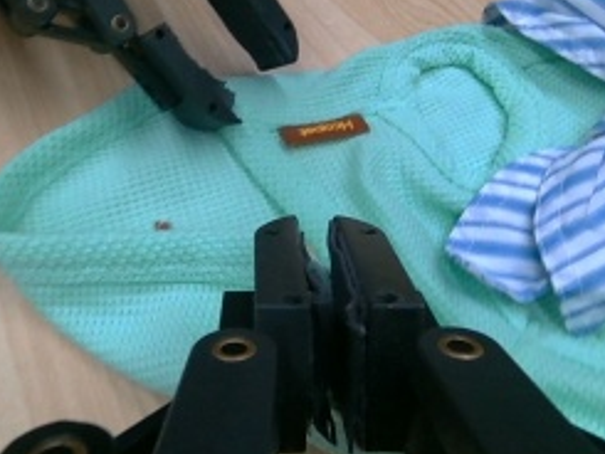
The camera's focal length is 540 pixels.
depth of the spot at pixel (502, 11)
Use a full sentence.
In this image, the depth of the spot at pixel (502, 11) is roughly 20.9 centimetres.
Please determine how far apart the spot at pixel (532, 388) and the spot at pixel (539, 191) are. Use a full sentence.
A straight line from the spot at pixel (532, 388) to the spot at pixel (539, 191) would be 12.8 centimetres long.
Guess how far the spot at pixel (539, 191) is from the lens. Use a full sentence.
The distance between the lens and the spot at pixel (539, 191) is 17.8 centimetres.
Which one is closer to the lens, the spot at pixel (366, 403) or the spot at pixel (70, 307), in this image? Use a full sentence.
Out of the spot at pixel (366, 403) and the spot at pixel (70, 307), closest to the camera is the spot at pixel (366, 403).
